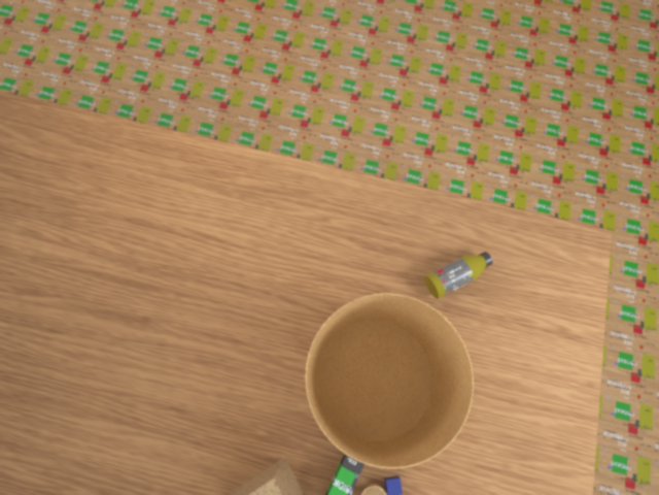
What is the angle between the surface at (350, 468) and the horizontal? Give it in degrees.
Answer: 0
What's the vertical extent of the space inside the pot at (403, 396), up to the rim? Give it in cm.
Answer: 21.9
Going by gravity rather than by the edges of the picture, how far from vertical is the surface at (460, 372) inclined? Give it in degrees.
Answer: 1
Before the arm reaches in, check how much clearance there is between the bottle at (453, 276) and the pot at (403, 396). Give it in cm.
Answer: 8.2
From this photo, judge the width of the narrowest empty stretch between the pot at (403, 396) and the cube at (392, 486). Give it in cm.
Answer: 5.7
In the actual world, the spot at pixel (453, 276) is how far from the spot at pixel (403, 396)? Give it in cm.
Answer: 24.8
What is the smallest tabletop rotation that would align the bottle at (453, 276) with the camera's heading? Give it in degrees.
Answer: 61
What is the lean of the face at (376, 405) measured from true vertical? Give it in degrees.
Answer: 90
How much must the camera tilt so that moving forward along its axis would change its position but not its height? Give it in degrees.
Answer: 73
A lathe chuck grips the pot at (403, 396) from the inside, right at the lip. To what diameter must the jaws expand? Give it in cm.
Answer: 24.3
